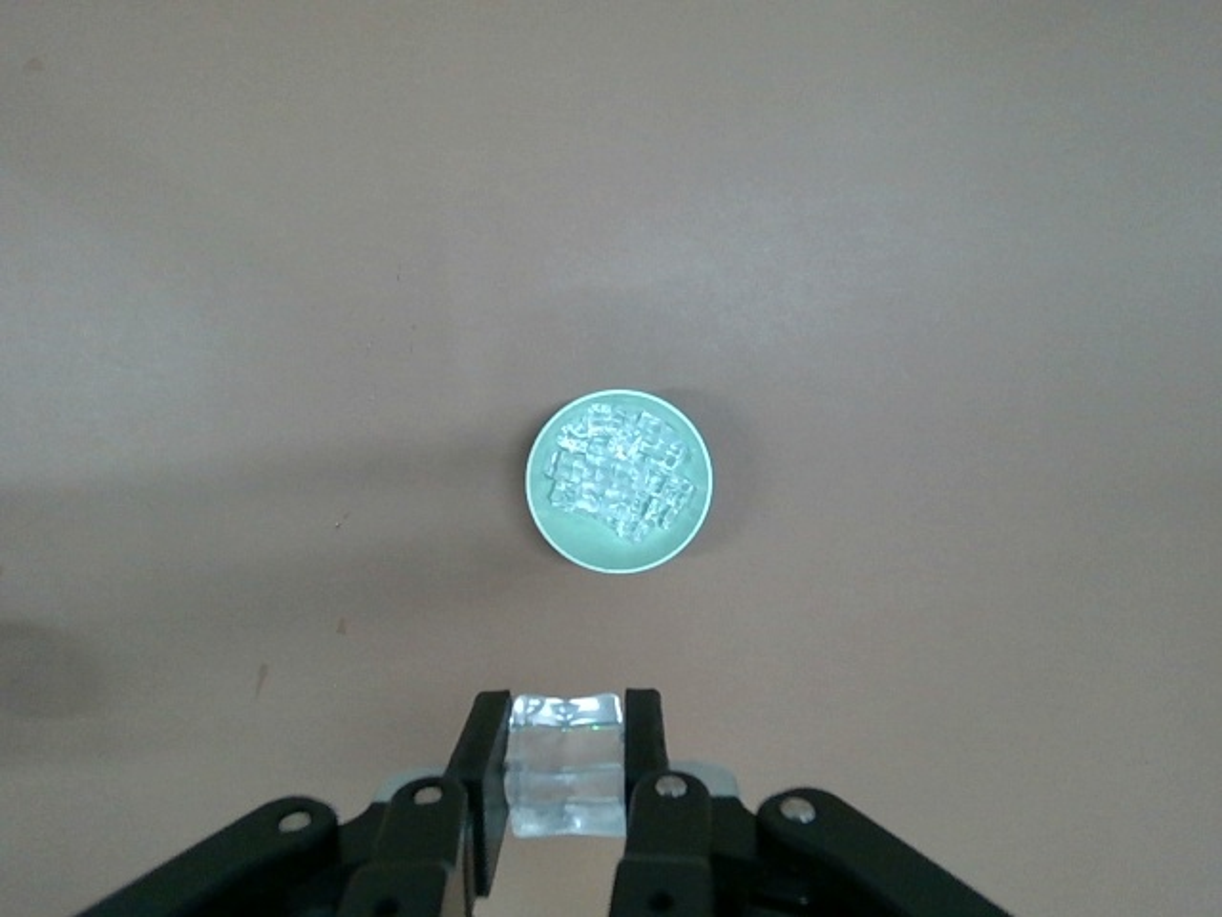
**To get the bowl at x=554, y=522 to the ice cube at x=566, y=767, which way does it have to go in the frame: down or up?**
down

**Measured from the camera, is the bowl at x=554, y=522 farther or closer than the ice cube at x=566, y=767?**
farther

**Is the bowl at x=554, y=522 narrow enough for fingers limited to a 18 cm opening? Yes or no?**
yes

